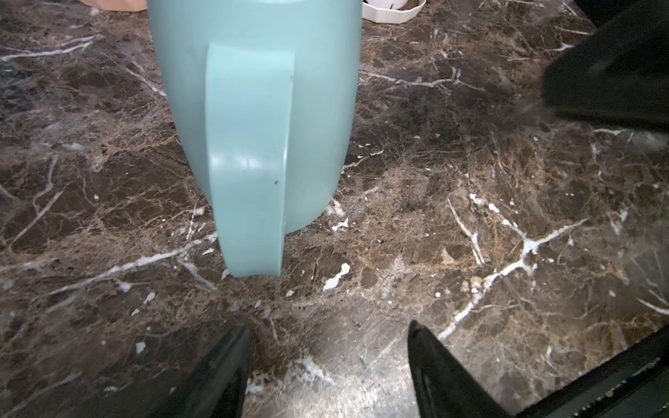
quick q: the point at (336, 308) farther from cam than the point at (577, 135)? no
What is the distance between the camera and the point at (181, 349), in millimetres? around 169 mm
distance camera the point at (67, 271)
Measure in millimetres. around 174 mm
Compute the depth of the point at (301, 247) in camera coordinates. Measure in millimetres. around 210 mm
Find the distance between the point at (94, 265) and the camera. Measure in millimetres. around 178 mm
how far away is the point at (139, 371) from the camera in this shot
Measure in millimetres. around 161 mm
